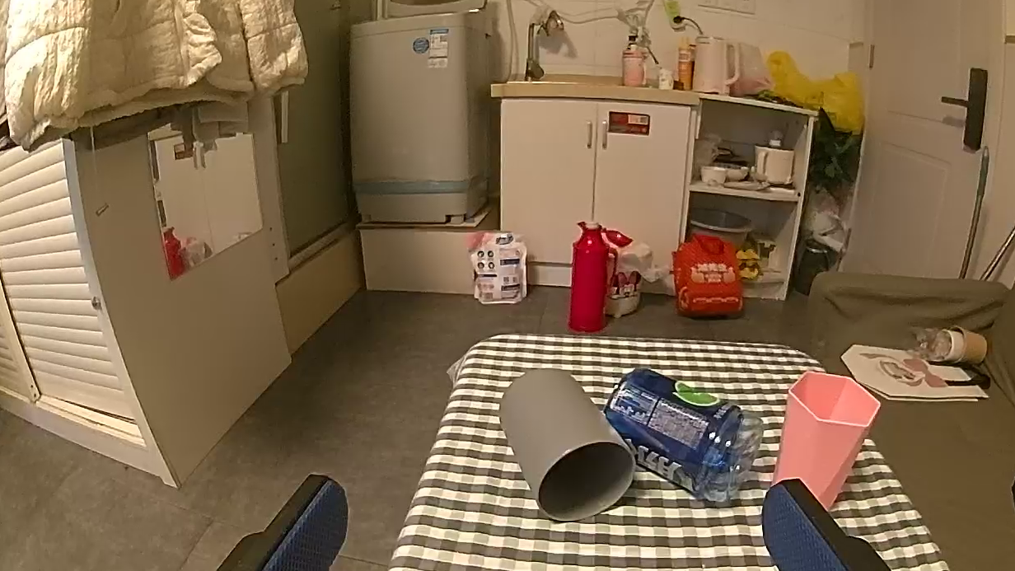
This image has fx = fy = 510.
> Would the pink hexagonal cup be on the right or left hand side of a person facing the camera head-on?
left
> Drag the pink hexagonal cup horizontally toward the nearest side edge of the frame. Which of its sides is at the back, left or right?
left
